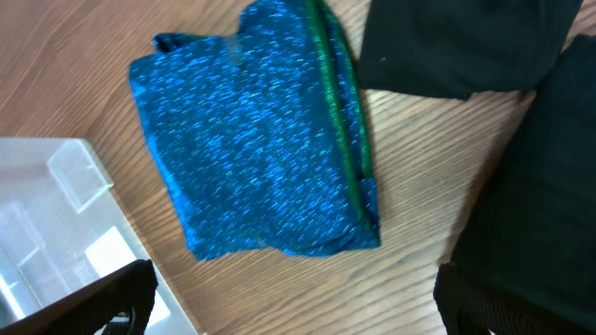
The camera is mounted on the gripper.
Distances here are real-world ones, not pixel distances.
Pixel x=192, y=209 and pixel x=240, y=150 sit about 7cm from each other.
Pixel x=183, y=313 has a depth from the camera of 35cm.
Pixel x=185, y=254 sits 34cm from the camera.
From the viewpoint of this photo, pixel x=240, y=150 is 24cm away.
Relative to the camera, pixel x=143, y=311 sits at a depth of 9cm.
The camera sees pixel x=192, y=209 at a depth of 26cm.
